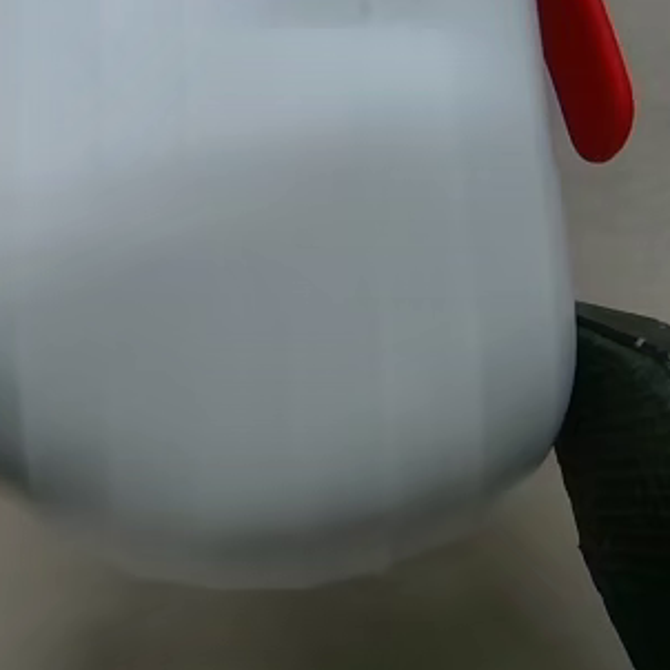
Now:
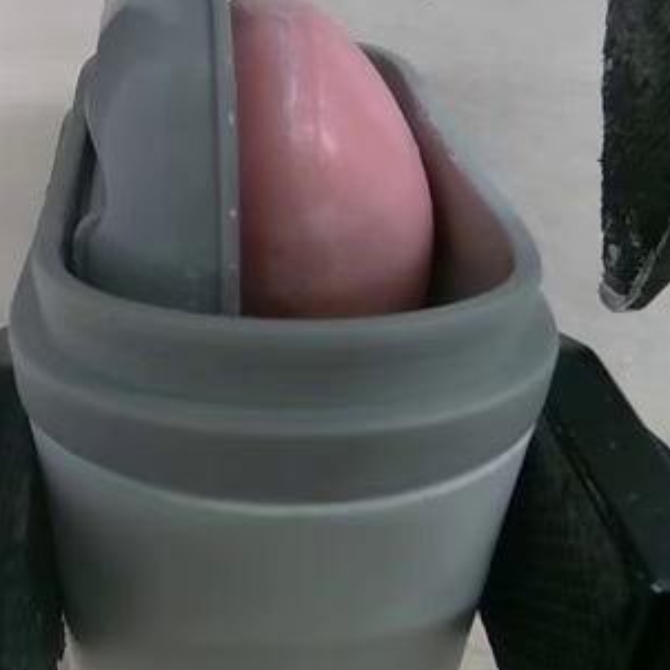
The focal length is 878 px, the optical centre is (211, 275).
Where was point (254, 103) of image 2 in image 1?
out of view
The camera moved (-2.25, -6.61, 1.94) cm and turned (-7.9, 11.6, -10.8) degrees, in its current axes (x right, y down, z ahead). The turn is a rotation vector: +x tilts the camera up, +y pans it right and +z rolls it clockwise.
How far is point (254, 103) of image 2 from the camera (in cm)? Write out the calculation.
In image 1: out of view, so can't triangulate
Estimated depth ≈ 6.8 cm
